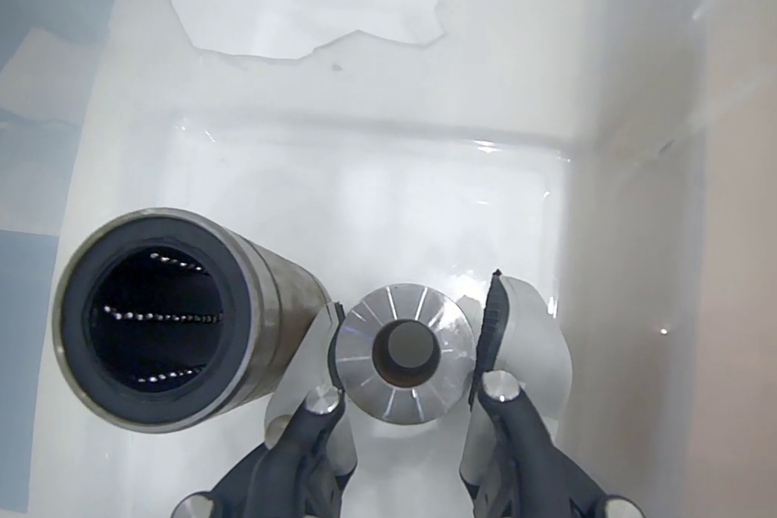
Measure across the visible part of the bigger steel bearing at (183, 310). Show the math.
Real size ~ 5.0 cm
Endpoints: (123, 427), (225, 229)
Apparent size = sqrt((225 - 123)**2 + (427 - 229)**2) = 223 px
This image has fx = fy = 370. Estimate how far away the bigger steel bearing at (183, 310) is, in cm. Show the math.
Distance = focal length * real size / apparent size = 370 * 5.0 / 223 = 8.3 cm
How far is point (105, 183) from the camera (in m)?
0.15
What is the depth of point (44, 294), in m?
0.15
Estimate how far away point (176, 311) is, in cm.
10.2
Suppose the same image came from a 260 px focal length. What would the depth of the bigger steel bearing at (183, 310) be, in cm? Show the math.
Distance = focal length * real size / apparent size = 260 * 5.0 / 223 = 5.8 cm
